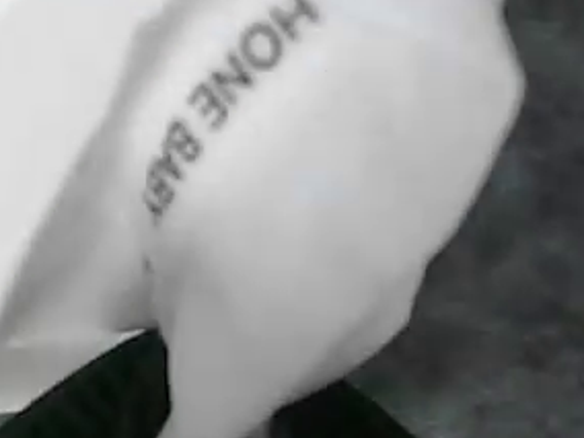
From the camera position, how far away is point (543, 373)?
122 millimetres

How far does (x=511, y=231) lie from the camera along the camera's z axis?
0.11 m

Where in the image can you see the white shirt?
(282, 186)

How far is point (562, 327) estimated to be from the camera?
0.390 feet

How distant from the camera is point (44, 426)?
4.14 inches

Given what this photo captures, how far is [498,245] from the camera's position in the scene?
0.11 m

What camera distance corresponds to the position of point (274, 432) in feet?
0.36

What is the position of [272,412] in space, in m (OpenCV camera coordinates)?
(-0.002, 0.023, 0.111)

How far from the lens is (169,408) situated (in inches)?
4.62

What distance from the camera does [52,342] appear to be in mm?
118
